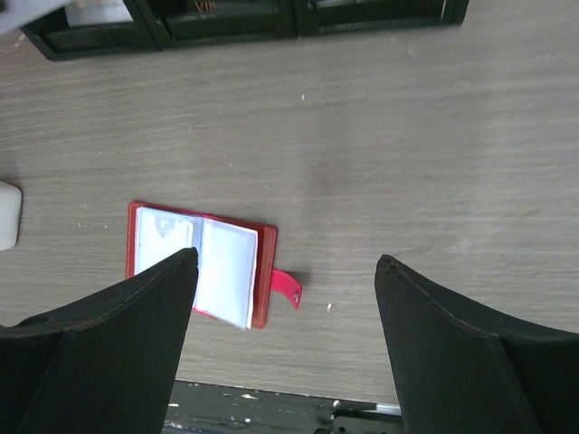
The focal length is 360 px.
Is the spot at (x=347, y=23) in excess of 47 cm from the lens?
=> No.
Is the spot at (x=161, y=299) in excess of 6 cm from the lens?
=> Yes.
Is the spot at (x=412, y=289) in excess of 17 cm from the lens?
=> No.
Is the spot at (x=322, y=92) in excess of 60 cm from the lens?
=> No.
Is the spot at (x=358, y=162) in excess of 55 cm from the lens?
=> No.
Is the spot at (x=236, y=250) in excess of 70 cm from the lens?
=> No.
